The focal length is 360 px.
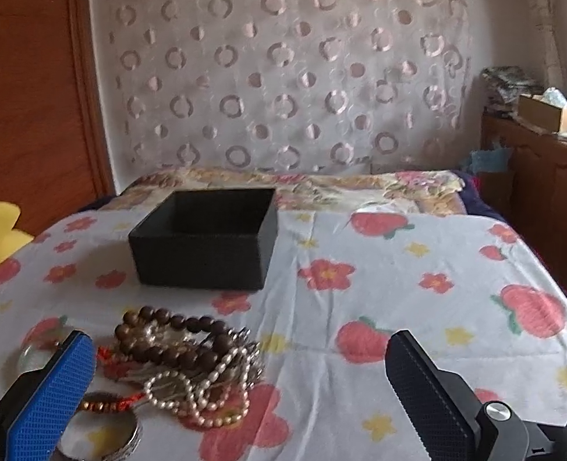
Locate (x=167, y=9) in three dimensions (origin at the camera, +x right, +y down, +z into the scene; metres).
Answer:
(-0.678, -1.381, 1.837)

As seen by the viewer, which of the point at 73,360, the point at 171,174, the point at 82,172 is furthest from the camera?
the point at 171,174

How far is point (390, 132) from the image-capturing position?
207.1 centimetres

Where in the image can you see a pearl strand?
[196, 393]

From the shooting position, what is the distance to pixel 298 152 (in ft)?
7.18

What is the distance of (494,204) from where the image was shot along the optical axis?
167.7 cm

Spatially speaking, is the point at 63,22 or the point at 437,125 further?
the point at 437,125

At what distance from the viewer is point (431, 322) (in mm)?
272

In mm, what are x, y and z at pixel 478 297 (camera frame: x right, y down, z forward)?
(184, 60, 295)

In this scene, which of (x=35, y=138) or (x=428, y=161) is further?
(x=428, y=161)

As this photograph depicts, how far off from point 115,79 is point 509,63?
257.7 centimetres

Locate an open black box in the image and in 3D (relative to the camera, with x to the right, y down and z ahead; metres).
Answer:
(208, 245), at (-0.065, 0.013, 0.306)

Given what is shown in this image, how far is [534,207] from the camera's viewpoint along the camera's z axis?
145.5 cm

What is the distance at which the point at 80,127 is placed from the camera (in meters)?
1.20

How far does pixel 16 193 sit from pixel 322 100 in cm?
170.2

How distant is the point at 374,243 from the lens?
399 mm

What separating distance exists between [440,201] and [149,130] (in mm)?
1830

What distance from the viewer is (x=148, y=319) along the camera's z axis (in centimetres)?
25.9

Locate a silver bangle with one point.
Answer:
(103,440)

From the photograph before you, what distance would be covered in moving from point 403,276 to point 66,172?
124.0 cm
